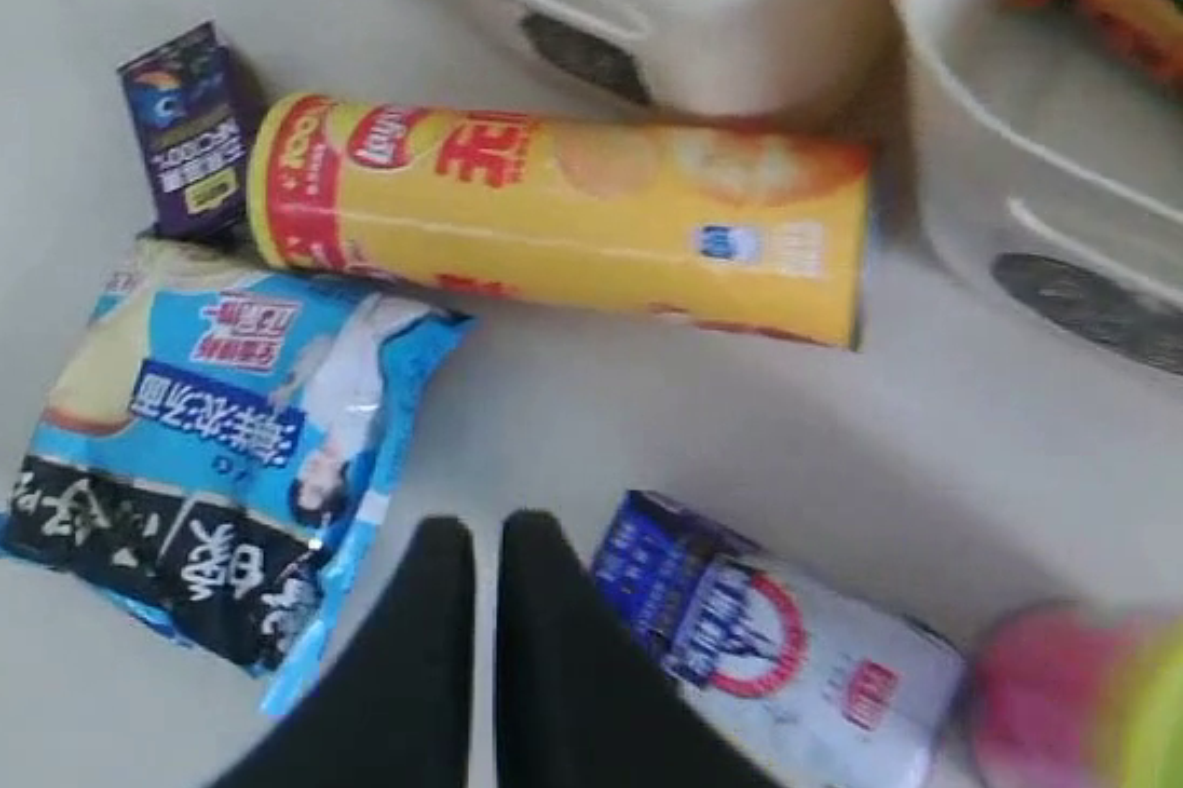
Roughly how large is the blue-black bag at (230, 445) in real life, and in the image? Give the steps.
True size ≈ 13.5 cm
Endpoints: (136, 618), (322, 279)
Apparent size = √((322 - 136)² + (618 - 279)²) = 387 px
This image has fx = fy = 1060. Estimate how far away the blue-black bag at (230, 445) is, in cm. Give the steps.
Distance = focal length · true size / apparent size = 1060 · 13.5 / 387 = 37.0 cm
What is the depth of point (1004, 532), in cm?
33.3
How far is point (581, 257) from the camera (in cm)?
34.1
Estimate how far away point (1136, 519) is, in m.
0.323
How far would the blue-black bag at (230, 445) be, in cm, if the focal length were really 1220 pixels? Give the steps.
Distance = focal length · true size / apparent size = 1220 · 13.5 / 387 = 42.6 cm
